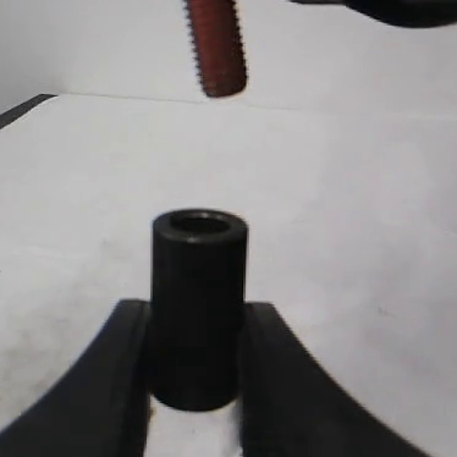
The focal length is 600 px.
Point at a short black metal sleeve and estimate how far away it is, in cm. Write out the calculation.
Pixel: (199, 246)
Endpoints: (190, 409), (201, 211)
Size in the image = sqrt((201 - 190)^2 + (409 - 211)^2) = 198 px
Physical size ≈ 3.6 cm
Depth = focal length * physical size / size in the image = 600 * 3.6 / 198 = 10.9 cm
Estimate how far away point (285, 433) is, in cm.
7.7
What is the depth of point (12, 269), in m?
0.481
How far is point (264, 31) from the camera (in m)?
0.692
